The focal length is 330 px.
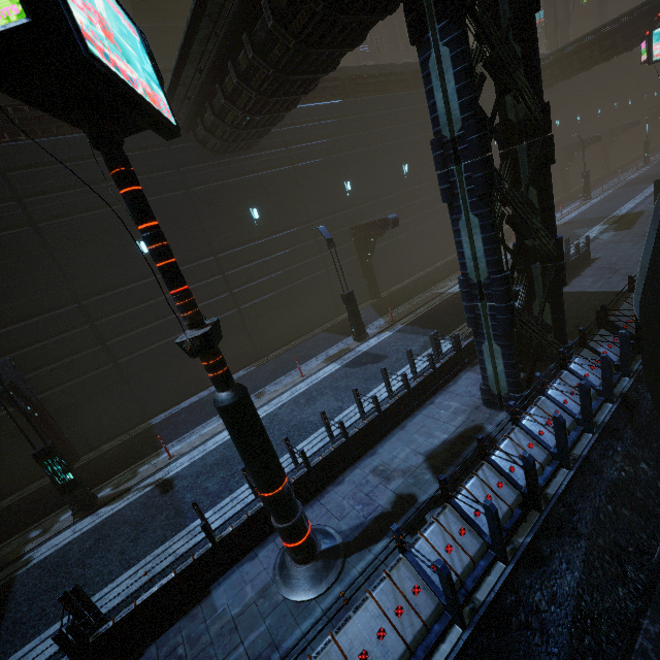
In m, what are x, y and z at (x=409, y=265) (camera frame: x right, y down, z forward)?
(5.91, -4.77, 24.41)

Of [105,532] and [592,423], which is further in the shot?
[105,532]

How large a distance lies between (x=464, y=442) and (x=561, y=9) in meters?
57.4

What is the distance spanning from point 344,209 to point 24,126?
15116 millimetres

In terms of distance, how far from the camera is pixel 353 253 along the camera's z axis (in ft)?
69.2

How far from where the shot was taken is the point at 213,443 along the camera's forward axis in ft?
38.1

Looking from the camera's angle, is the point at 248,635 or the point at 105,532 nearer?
the point at 248,635

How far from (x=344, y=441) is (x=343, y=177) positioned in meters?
17.2

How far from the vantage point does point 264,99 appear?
36.1 ft

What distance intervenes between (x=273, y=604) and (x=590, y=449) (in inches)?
271

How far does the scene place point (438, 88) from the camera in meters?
6.25

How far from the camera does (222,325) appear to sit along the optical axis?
16.8m

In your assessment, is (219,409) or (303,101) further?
(303,101)

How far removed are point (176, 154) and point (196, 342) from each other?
14.2 m

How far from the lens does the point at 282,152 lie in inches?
701

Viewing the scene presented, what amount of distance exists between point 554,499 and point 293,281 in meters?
15.5

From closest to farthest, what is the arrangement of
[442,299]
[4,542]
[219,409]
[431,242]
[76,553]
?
[219,409], [76,553], [4,542], [442,299], [431,242]

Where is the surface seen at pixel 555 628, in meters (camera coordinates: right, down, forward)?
(3.42, 4.53, 5.00)

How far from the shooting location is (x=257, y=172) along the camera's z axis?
1736 cm

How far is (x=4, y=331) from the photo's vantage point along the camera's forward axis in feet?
40.3

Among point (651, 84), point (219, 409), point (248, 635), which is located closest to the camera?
point (219, 409)

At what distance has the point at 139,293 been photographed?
1464cm

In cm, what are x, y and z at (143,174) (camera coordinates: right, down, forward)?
(-819, -683, 1452)
